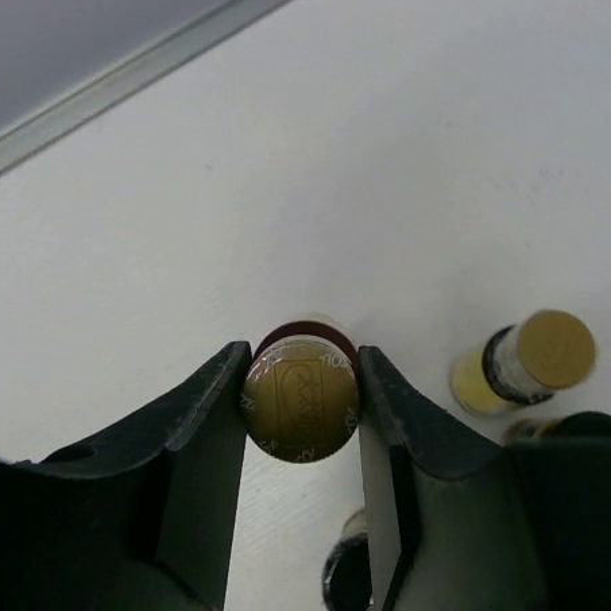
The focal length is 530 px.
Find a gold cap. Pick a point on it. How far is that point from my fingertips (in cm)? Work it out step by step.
Where the fingertips would meet: pixel (305, 356), depth ≈ 14.9 cm
Gold cap: pixel (300, 398), depth ≈ 11.6 cm
Ahead = object depth - fingertip depth = 11.6 - 14.9 = -3.3 cm
Right of the fingertips ≈ 0.0 cm
Down from the fingertips ≈ 0.6 cm
Distance = √(ahead² + right² + down²) = √((-3.3)² + 0.0² + 0.6²) = 3.4 cm
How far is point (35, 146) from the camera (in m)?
0.429
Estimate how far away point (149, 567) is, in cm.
6.7
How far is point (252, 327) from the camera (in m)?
0.357
